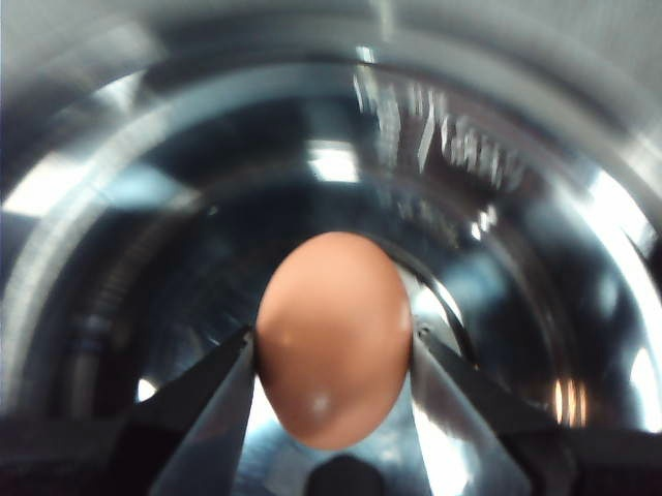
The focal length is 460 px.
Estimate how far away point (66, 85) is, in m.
0.144
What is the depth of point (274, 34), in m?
0.146
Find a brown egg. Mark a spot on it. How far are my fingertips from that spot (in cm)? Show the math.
Where the fingertips would meet: at (338, 336), depth ≈ 13.4 cm
Brown egg: at (334, 319), depth ≈ 11.1 cm
Forward = object depth - fingertip depth = 11.1 - 13.4 = -2.3 cm
Right of the fingertips ≈ -0.1 cm
Down from the fingertips ≈ -0.8 cm
Straight-line distance = √(forward² + right² + down²) = √((-2.3)² + (-0.1)² + (-0.8)²) = 2.4 cm
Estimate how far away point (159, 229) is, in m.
0.173
